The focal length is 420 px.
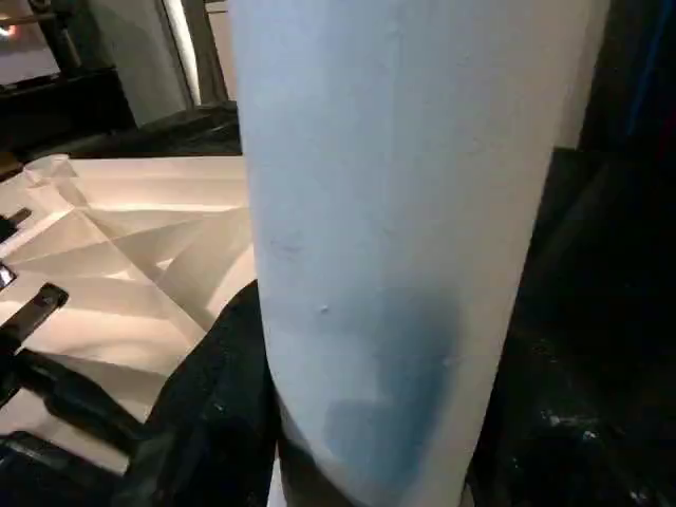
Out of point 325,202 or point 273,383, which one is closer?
point 325,202

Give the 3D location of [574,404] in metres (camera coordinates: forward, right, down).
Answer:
(0.062, 0.035, 0.022)

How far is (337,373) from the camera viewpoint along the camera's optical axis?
0.065 meters

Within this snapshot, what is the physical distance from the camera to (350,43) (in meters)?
0.045

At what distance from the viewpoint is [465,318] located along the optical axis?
60 millimetres

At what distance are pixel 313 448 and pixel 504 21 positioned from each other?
0.227ft

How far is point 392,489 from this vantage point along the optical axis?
0.243ft

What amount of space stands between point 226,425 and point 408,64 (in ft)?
0.179

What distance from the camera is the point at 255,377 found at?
7.1 centimetres

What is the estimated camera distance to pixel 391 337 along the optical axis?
6.0 centimetres

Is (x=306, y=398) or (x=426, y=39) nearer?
(x=426, y=39)

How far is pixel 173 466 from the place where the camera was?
55 mm

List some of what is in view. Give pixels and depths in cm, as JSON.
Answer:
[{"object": "held leg", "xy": [391, 243], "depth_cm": 5.4}]

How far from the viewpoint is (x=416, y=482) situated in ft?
0.243

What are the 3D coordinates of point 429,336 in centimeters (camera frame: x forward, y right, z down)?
(6.0, 1.3, 1.2)

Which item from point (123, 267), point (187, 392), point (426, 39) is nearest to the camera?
point (426, 39)

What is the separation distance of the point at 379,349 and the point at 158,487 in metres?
0.034
